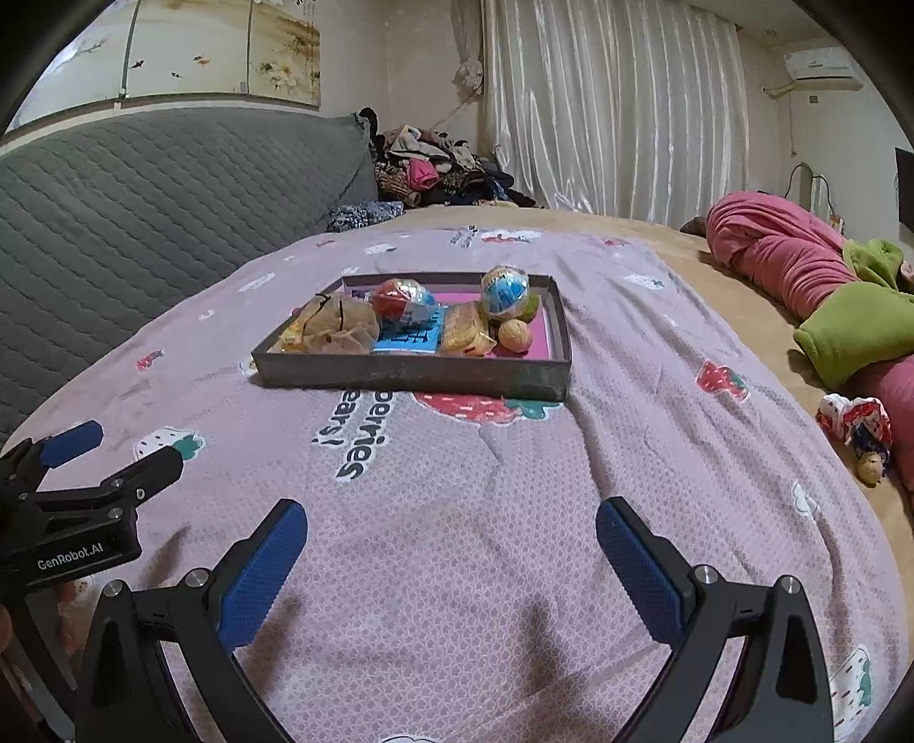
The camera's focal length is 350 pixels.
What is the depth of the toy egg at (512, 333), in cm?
32.2
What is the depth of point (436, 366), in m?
0.282
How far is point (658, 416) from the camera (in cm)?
23.7
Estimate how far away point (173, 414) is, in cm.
26.7
